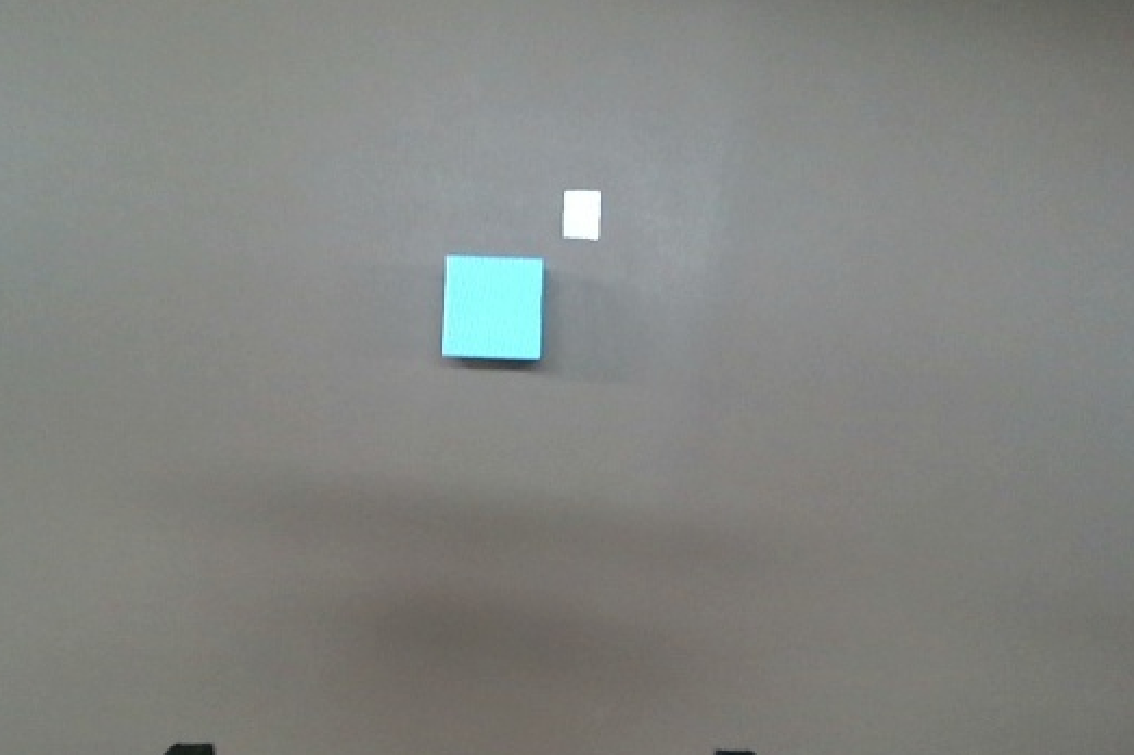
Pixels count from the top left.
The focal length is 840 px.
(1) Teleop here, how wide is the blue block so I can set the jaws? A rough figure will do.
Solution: About 0.06 metres.
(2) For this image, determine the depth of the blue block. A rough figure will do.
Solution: About 0.53 metres.
